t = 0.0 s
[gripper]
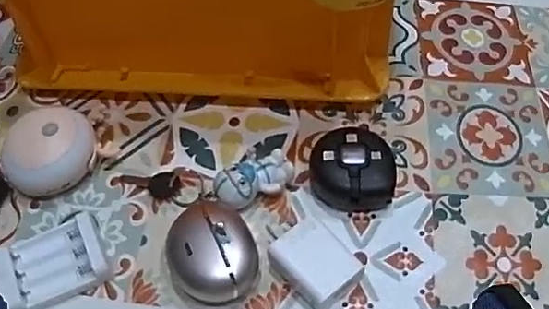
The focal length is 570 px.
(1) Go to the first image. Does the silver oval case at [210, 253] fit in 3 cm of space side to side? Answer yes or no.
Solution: no
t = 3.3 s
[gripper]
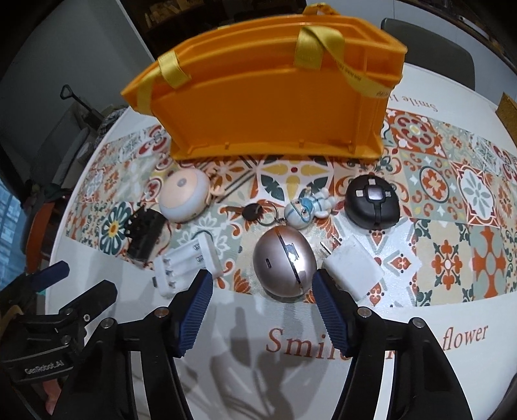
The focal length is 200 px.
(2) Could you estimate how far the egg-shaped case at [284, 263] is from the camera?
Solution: around 15.4 cm
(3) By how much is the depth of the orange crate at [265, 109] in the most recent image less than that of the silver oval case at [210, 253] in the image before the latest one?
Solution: 13.7 cm
